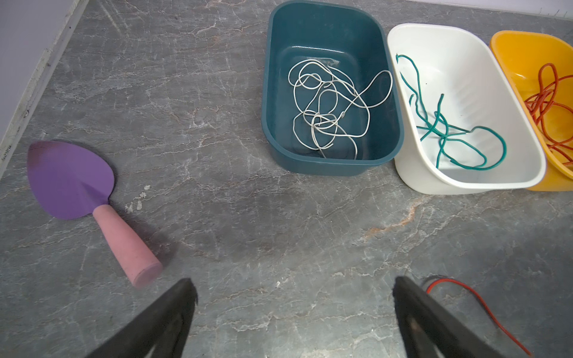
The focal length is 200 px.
What about the white tub at (465, 62), within 200 mm of the jaw tips? No
